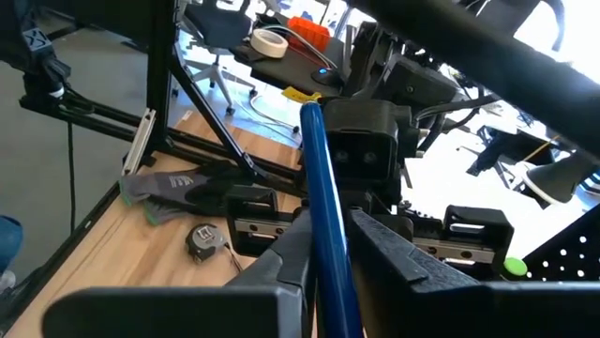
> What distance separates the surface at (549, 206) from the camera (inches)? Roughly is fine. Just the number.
68
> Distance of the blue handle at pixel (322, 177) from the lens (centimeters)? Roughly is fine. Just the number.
9
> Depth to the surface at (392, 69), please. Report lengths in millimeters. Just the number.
233
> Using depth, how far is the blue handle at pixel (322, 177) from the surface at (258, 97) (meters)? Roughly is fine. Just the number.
2.41
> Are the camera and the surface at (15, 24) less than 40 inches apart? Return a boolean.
True
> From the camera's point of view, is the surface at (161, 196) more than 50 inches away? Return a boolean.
False
